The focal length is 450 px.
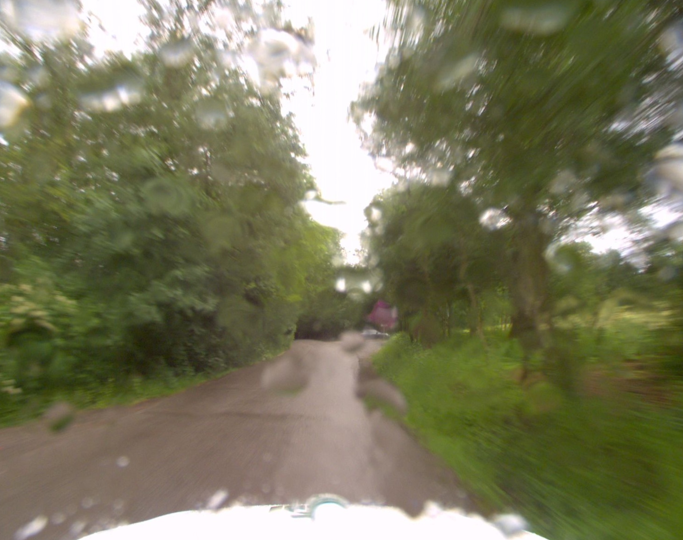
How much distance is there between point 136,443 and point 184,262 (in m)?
9.05

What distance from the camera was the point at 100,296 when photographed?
1120 centimetres

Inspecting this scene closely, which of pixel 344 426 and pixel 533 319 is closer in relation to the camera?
pixel 344 426

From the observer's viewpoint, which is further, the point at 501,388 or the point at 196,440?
the point at 501,388

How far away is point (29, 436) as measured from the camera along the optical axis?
24.9 ft

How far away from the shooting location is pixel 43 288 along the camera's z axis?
388 inches

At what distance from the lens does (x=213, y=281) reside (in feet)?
49.2

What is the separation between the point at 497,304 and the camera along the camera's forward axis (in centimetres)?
1339

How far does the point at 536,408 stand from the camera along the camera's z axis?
6.46m

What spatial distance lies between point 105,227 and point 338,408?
7064 millimetres

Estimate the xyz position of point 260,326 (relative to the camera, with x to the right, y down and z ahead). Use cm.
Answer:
(-431, 289, 2271)

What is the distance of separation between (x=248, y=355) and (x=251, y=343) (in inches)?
36.9

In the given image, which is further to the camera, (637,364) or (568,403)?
(637,364)

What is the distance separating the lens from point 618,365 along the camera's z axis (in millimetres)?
8720

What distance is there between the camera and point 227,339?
17170mm

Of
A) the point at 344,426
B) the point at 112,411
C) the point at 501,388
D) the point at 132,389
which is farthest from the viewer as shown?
the point at 132,389

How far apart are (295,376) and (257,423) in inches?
348

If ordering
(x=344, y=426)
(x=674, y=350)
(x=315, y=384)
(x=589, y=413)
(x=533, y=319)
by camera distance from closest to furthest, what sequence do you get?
(x=589, y=413), (x=674, y=350), (x=344, y=426), (x=315, y=384), (x=533, y=319)

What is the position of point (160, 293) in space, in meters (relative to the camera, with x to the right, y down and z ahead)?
(-4.89, 0.62, 11.63)

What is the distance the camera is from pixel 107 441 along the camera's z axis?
641 cm

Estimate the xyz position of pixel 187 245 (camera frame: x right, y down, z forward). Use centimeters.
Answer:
(-449, -66, 1279)

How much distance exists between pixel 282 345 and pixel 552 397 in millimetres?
29854

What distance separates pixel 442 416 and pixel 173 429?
16.2ft
